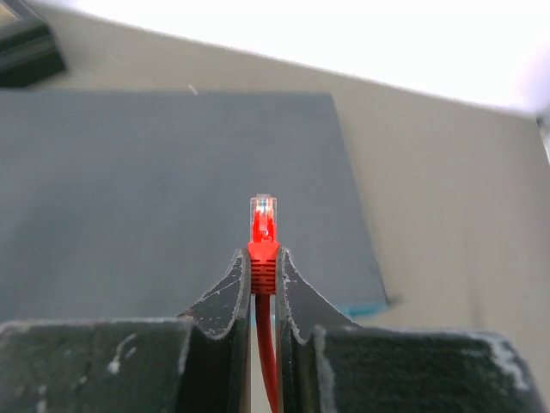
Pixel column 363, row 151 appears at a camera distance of 47.4 cm.
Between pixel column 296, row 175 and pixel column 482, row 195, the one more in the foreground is pixel column 296, row 175.
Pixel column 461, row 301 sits 37.2 cm from the camera.
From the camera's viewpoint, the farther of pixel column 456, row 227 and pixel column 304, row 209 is pixel column 456, row 227.
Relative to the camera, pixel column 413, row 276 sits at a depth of 38.2 cm.
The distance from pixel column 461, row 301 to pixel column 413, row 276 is 5.7 cm.
